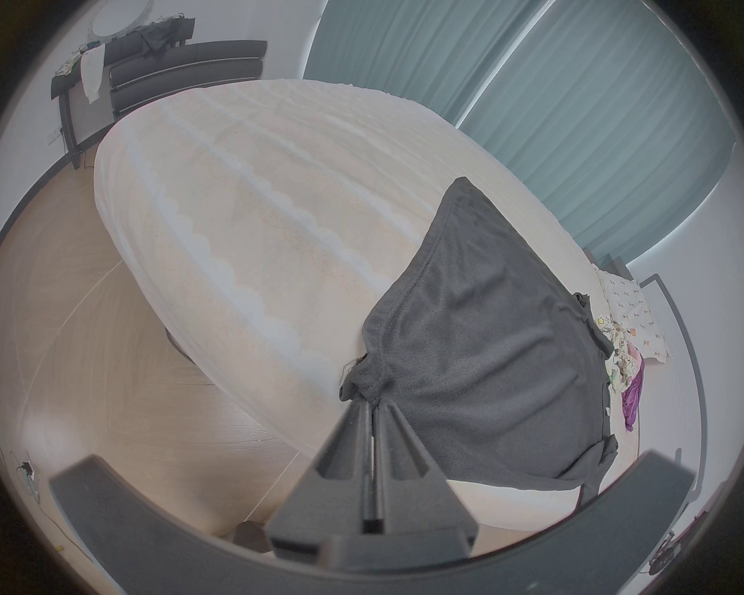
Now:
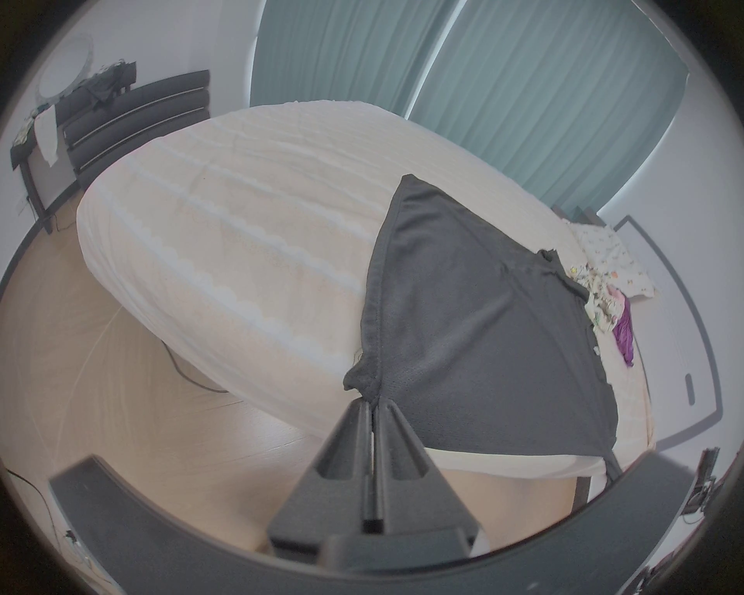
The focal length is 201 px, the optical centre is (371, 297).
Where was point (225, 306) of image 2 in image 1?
[217, 287]
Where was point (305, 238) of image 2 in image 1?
[340, 221]
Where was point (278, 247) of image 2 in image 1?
[304, 225]
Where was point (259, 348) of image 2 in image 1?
[251, 354]
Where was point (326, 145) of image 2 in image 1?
[377, 130]
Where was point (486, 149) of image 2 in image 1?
[530, 176]
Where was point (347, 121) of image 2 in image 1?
[400, 114]
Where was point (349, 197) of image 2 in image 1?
[398, 188]
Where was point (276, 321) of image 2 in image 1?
[280, 323]
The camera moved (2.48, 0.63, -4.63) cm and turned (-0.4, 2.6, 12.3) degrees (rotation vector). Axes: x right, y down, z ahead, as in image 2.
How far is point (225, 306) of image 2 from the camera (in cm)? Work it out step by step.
In image 1: (217, 287)
Lens distortion: too large to triangulate
Depth by eye ≈ 15.0 cm
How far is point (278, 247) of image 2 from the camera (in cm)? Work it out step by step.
In image 1: (304, 225)
Lens distortion: small
Corrected for the turn = (304, 225) rotated by (0.4, -2.6, -12.3) degrees = (279, 239)
Shift in y = 239 − 247 = -8 px, too small to triangulate
Depth by eye ≈ 19.2 cm
